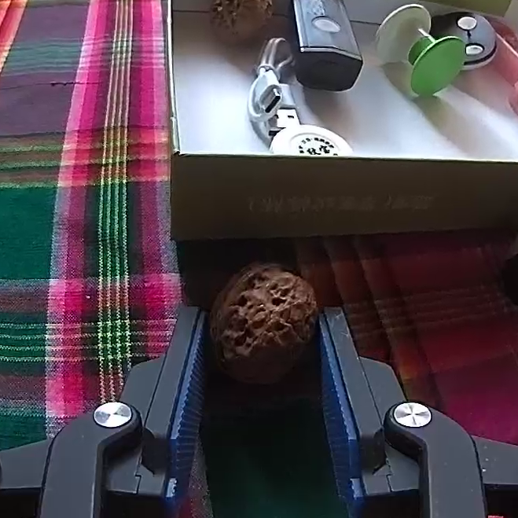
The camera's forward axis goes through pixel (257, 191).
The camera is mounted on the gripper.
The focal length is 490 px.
[request] How is the walnut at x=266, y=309 positioned relative to the camera? Give its x, y, z in cm, where the axes are x forward, y left, z up.
[reply] [11.3, -0.2, -2.6]
